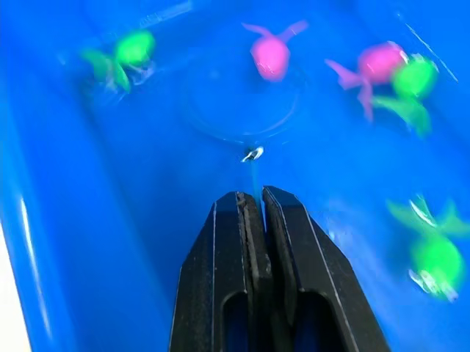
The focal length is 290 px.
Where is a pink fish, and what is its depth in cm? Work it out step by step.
Location: (379, 61)
Opposite edges: (352, 87), (400, 47)
Size in pixels = √((400 - 352)² + (87 - 47)²) = 62 px
Physical size ≈ 3.7 cm
Depth = focal length × physical size / size in pixels = 290 × 3.7 / 62 = 17.3 cm
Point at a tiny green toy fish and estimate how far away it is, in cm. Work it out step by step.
Location: (413, 81)
Opposite edges: (400, 116), (435, 64)
Size in pixels = √((435 - 400)² + (116 - 64)²) = 63 px
Physical size ≈ 3.4 cm
Depth = focal length × physical size / size in pixels = 290 × 3.4 / 63 = 15.7 cm
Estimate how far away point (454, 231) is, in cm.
14.4
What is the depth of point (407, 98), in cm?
16.6
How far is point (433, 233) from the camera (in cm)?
14.6
